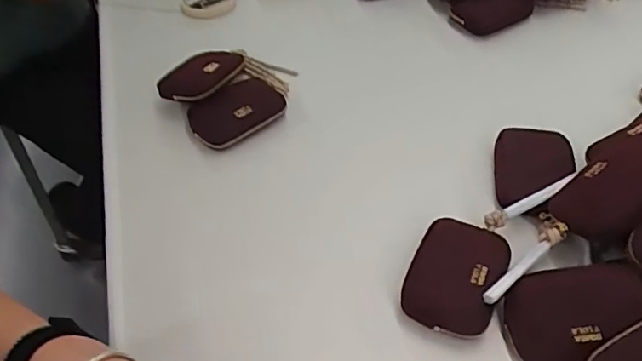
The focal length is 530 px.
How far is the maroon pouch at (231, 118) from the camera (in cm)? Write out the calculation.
Edge pixels: (193, 134), (275, 89)
True size ≈ 11.7 cm
Size in pixels = sqrt((275 - 193)^2 + (134 - 89)^2) = 94 px
Depth = focal length * true size / size in pixels = 530 * 11.7 / 94 = 66.0 cm
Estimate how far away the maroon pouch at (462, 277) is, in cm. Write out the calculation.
Edge pixels: (472, 225), (437, 330)
True size ≈ 10.5 cm
Size in pixels = sqrt((472 - 437)^2 + (330 - 225)^2) = 111 px
Depth = focal length * true size / size in pixels = 530 * 10.5 / 111 = 50.1 cm
